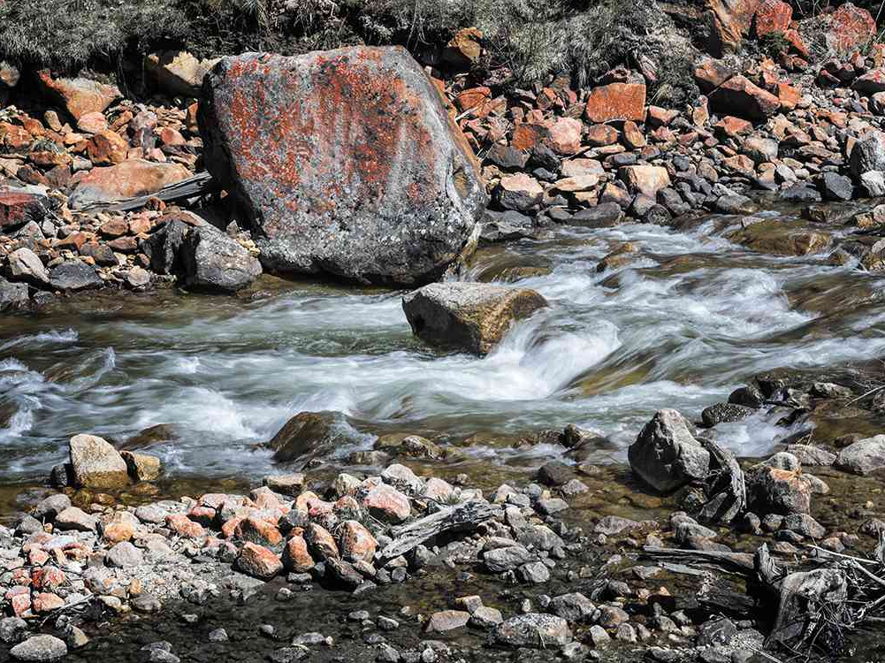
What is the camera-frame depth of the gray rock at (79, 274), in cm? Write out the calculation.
Edge pixels: (49, 281), (102, 279)
Real size across the view: about 34.5 cm
Size in the image = sqrt((102 - 49)^2 + (281 - 279)^2) = 53 px
Focal length: about 1050 px
Depth = focal length * real size / size in the image = 1050 * 34.5 / 53 = 683.5 cm
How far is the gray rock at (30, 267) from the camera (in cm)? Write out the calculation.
Edge pixels: (5, 268), (46, 268)
Real size across the view: about 26.9 cm
Size in the image = 46 - 5 = 41 px
Depth = focal length * real size / size in the image = 1050 * 26.9 / 41 = 688.9 cm
